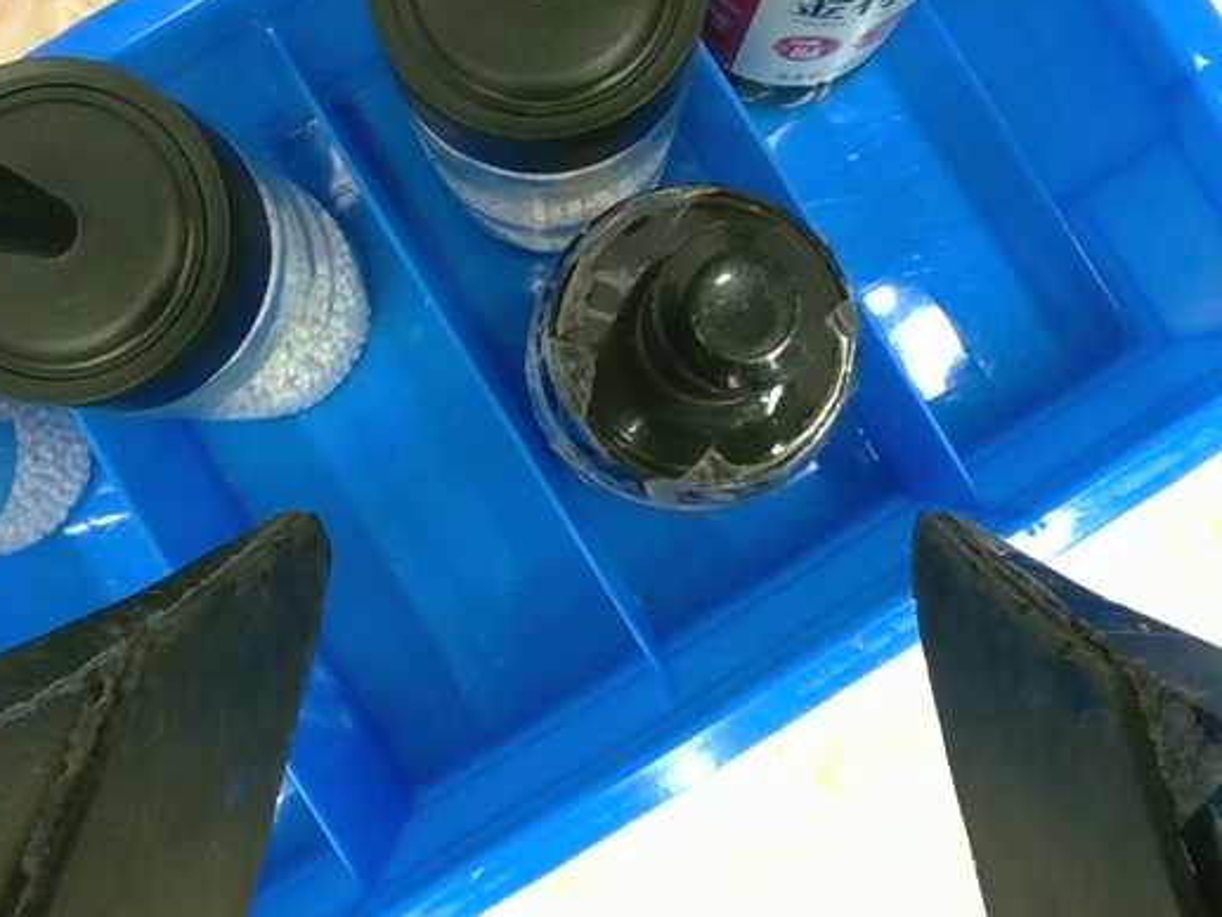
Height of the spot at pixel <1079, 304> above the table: 0.0 centimeters
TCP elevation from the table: 14.4 centimeters
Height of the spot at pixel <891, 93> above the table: 0.0 centimeters
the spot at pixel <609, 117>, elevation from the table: 11.3 centimeters
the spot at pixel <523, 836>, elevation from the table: 8.7 centimeters
